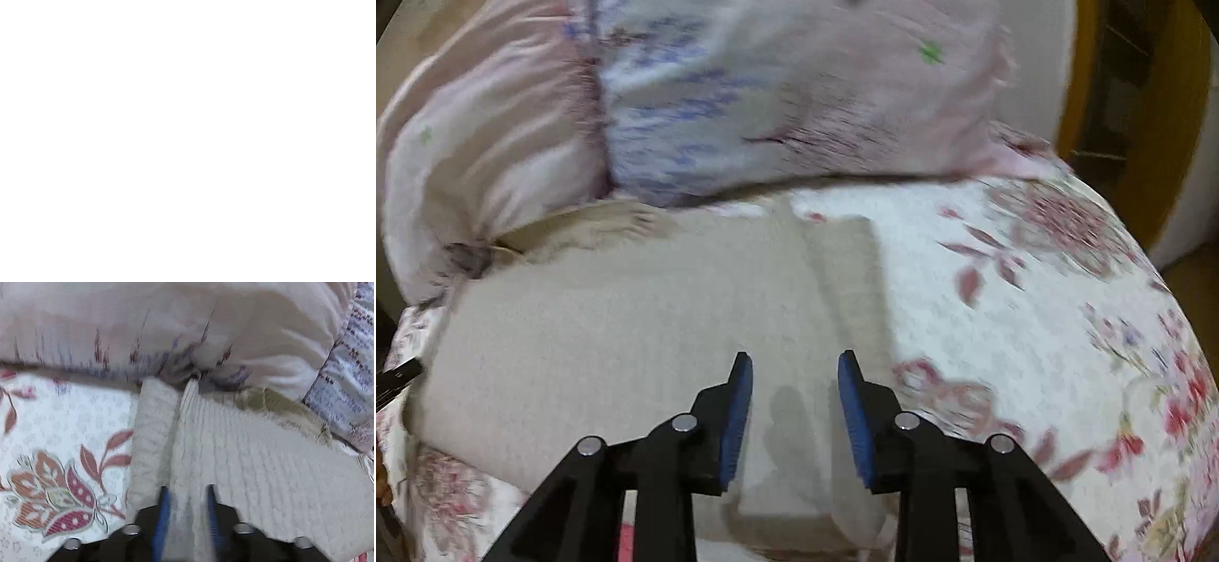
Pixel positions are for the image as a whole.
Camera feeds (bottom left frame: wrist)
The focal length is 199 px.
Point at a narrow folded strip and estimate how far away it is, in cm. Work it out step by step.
Pixel: (151, 438)
Endpoints: (131, 449), (170, 455)
Size in pixels = √((170 − 131)² + (455 − 449)²) = 39 px
Physical size ≈ 3.4 cm
Depth = focal length × physical size / size in pixels = 199 × 3.4 / 39 = 17.3 cm
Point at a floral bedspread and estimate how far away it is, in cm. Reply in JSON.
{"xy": [39, 438], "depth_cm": 14.2}
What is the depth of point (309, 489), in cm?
19.7
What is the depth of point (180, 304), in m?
0.148
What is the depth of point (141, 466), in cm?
15.3
